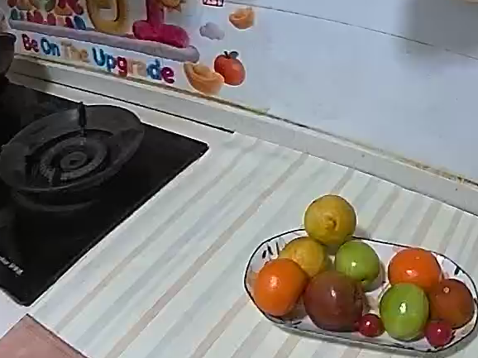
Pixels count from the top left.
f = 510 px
1. How wide does the yellow lemon near 328,220 measure? Answer in a sentence.
Side to side, the width of the yellow lemon near 328,220 is about 0.061 metres.
2. Of the gas stove and the yellow lemon near 328,220, which sits deeper in the scene? Answer in a sentence.
Comparing how far the gas stove and the yellow lemon near 328,220 are from the camera, the farther is the gas stove.
